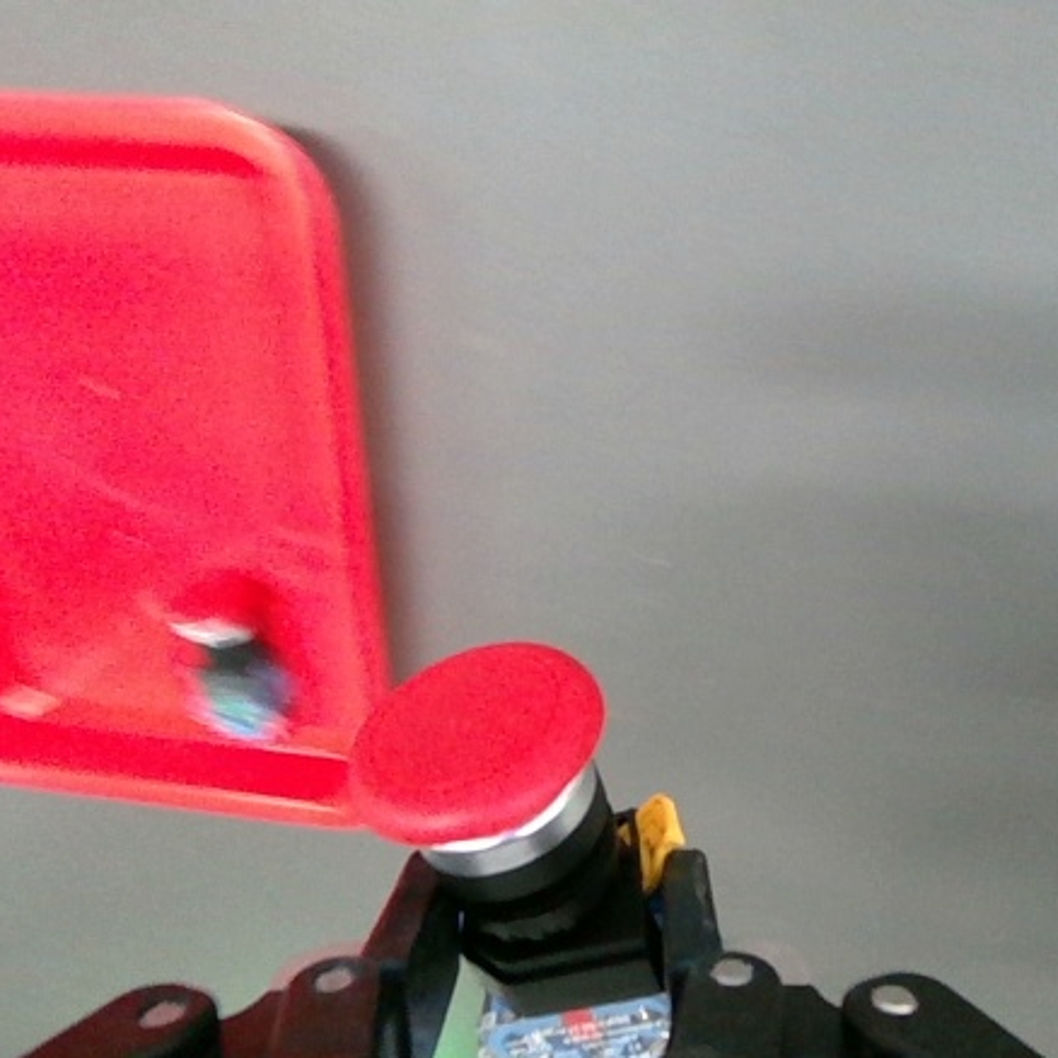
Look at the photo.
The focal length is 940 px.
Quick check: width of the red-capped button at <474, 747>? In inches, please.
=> 1.4 inches
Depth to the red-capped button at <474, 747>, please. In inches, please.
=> 4.9 inches
